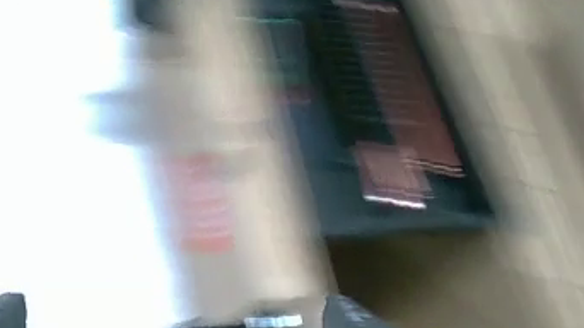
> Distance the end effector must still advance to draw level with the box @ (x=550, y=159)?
27.4 cm.
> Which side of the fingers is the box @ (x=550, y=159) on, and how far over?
26.6 cm right.
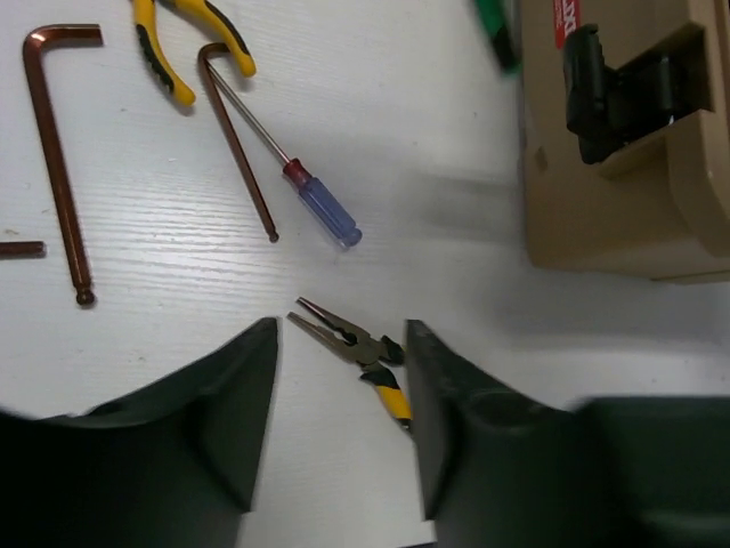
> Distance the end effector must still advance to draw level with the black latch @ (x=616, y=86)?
17.7 cm.
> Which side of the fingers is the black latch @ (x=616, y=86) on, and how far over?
16.0 cm right.
